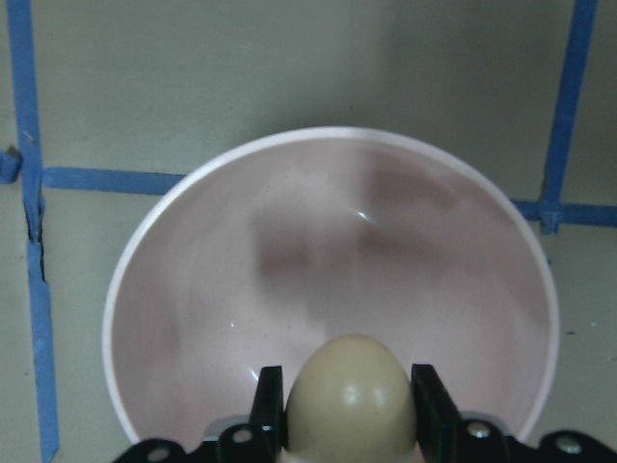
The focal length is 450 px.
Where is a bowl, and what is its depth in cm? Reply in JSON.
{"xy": [309, 236], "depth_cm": 21.2}
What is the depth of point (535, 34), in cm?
19.9
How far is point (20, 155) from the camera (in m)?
0.205
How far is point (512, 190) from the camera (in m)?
0.215
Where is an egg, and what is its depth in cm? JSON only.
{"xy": [350, 404], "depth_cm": 13.4}
